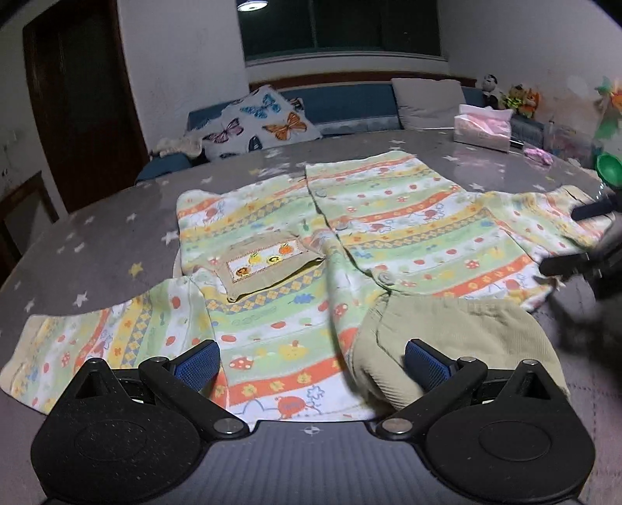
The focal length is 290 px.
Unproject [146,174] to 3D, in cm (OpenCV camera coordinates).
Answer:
(-73.3, -43.5, 107.0)

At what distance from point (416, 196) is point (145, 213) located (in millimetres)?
380

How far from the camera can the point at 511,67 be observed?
148.2 cm

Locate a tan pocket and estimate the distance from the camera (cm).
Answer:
[268,264], 24.3 cm

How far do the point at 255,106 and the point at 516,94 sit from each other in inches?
79.55

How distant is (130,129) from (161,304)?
6.957ft

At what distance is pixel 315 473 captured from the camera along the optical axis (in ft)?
0.14

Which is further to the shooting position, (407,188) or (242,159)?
(242,159)

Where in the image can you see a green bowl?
(610, 169)

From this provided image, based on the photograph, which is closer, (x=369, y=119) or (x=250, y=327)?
(x=250, y=327)

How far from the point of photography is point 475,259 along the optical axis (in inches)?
8.33

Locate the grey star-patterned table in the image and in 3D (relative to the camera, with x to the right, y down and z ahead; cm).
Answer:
[97,249], at (-29.8, -3.3, 31.9)

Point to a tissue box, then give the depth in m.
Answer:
(482, 128), 0.451 m

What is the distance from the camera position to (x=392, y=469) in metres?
0.04

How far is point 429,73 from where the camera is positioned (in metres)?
2.20

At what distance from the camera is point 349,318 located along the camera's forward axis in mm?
167

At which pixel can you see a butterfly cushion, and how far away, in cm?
[264,124], 139.1 cm

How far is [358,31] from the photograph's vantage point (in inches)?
78.62

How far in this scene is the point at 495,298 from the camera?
0.17 metres

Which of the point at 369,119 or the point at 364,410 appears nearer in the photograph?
the point at 364,410

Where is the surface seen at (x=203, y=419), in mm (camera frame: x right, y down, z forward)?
(-27, 37, 62)

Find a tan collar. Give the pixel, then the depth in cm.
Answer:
(447, 334), 15.7 cm

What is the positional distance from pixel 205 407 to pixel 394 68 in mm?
2926
